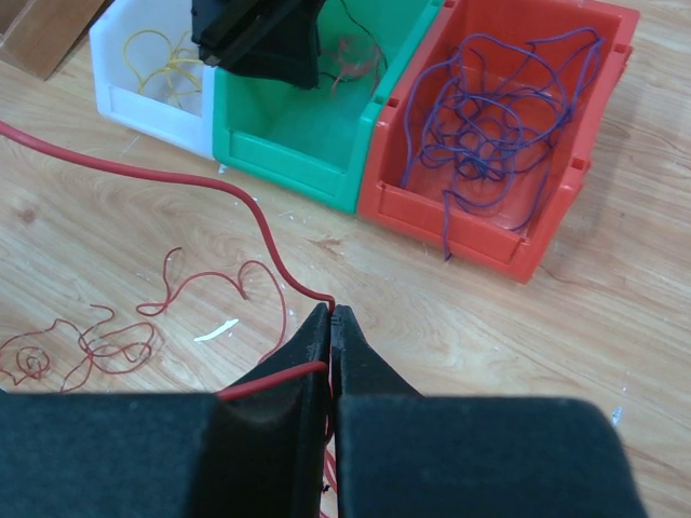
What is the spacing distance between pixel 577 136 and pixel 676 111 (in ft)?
0.488

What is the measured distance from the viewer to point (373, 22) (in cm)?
38.3

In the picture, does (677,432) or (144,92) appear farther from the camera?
(144,92)

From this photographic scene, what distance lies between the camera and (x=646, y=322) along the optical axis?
11.40 inches

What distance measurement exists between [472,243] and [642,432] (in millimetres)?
148

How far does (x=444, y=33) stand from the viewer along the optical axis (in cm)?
30.4

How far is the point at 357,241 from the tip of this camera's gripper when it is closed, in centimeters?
19.5

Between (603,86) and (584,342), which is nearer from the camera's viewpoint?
(603,86)

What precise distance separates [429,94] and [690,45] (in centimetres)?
22.7

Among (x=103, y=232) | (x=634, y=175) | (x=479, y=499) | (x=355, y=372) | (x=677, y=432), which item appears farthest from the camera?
(x=103, y=232)

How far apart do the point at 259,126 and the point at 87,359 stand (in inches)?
8.52

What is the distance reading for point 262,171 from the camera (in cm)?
33.3

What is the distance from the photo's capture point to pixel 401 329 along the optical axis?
0.311 metres

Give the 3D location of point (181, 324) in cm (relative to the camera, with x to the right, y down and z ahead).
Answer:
(-11.8, 4.7, 33.7)

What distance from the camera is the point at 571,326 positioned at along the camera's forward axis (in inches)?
11.63

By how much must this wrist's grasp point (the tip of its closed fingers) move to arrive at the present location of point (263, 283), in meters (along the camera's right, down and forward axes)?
(-0.056, -0.001, 0.190)

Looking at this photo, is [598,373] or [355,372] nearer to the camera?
[355,372]

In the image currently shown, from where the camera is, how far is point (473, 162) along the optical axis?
13.50 inches

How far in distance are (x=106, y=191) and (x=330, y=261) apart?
20.8 centimetres

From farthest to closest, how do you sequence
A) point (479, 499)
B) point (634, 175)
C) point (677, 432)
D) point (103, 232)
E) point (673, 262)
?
1. point (103, 232)
2. point (634, 175)
3. point (673, 262)
4. point (677, 432)
5. point (479, 499)

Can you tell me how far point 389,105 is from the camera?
284 millimetres

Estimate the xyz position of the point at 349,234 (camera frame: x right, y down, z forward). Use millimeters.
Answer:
(3, -18, 343)

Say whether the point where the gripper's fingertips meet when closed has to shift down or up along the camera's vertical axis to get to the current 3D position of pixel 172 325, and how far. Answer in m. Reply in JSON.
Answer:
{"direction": "down", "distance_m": 0.029}

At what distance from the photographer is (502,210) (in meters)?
0.329

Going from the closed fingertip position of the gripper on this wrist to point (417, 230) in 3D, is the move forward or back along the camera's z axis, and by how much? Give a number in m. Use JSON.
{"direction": "forward", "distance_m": 0.151}

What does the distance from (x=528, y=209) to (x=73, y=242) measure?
35.5 cm

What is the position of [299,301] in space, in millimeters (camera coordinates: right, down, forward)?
(-32, 30, 330)
